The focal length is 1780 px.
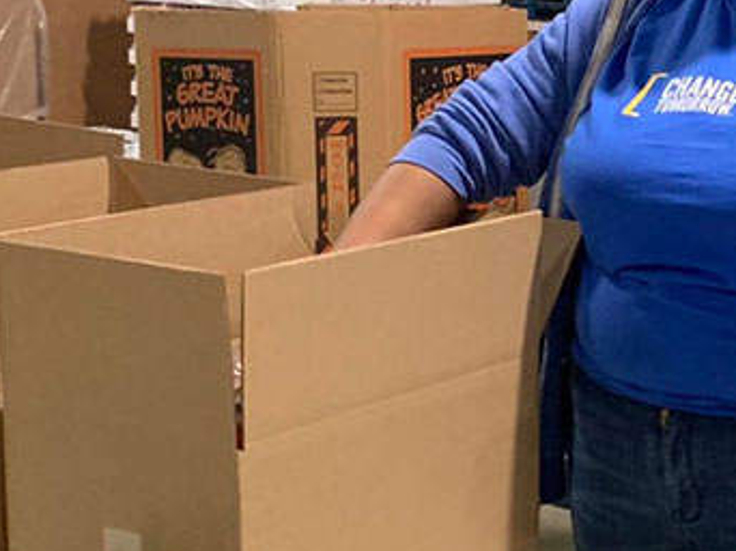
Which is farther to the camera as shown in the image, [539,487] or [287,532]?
[539,487]

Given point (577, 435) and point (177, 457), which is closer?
point (177, 457)

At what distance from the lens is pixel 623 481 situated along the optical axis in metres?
1.89

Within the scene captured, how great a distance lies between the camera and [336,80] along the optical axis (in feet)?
13.3

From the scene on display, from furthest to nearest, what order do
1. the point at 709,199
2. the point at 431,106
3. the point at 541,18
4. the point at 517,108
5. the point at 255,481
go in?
the point at 541,18 → the point at 431,106 → the point at 517,108 → the point at 709,199 → the point at 255,481

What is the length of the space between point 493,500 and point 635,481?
0.74ft

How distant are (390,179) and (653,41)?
0.34 m

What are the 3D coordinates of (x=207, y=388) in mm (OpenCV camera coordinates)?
(-125, 88, 1418)

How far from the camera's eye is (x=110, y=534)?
1541 millimetres

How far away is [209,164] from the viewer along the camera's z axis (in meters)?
4.17

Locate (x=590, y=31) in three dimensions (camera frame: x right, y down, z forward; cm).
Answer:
(26, -28, 203)

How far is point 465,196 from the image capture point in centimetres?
206

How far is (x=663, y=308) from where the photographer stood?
1807 mm

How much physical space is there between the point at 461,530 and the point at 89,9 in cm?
370

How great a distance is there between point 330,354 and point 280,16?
2.58 m

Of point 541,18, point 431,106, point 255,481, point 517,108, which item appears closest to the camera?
point 255,481

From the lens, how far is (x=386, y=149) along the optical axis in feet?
13.5

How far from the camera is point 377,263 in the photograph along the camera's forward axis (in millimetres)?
1517

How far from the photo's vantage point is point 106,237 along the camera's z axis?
171 cm

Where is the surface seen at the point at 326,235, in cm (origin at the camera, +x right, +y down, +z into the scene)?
(-9, -9, 405)

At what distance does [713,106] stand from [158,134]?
275 cm

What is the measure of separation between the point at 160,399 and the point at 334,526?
184 millimetres

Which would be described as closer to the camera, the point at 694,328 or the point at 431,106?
the point at 694,328
